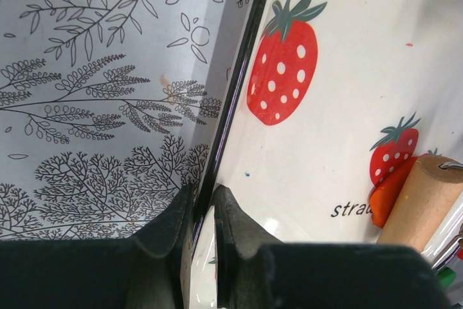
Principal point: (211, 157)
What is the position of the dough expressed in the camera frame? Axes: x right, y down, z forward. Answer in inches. (5.6, 1.1, 8.6)
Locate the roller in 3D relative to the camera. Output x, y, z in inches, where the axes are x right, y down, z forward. (6.2, 1.2, 7.9)
